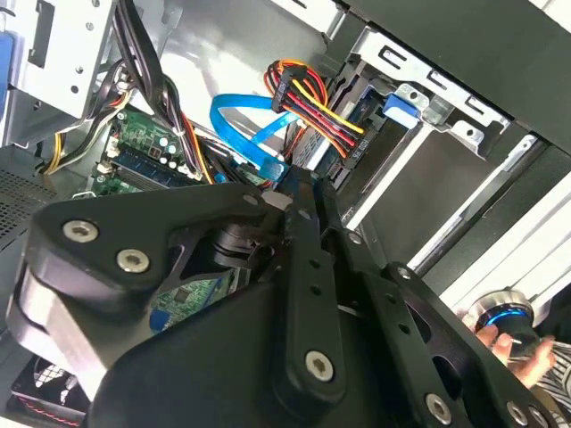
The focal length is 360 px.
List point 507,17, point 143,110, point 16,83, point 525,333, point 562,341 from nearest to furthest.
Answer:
point 507,17, point 16,83, point 143,110, point 525,333, point 562,341

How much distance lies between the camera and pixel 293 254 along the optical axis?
0.09 meters

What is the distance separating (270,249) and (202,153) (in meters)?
0.19

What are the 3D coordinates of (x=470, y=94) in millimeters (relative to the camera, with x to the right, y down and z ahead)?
(83, -52, 155)

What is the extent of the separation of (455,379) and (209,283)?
351 mm

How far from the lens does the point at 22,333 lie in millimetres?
79

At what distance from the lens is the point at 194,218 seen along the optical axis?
91 mm

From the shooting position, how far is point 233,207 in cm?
10.5

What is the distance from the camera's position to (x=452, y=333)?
98 millimetres

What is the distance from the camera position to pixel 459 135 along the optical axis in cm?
17.6

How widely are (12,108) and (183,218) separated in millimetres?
151

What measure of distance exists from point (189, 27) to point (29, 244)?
28.0 cm

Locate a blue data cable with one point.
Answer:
(272, 165)

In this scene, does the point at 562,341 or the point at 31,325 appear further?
the point at 562,341

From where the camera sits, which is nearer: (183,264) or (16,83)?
(183,264)

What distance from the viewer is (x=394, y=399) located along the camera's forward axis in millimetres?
68

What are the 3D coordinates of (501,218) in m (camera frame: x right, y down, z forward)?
(0.112, 0.003, 0.180)

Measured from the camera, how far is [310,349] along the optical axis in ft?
0.21
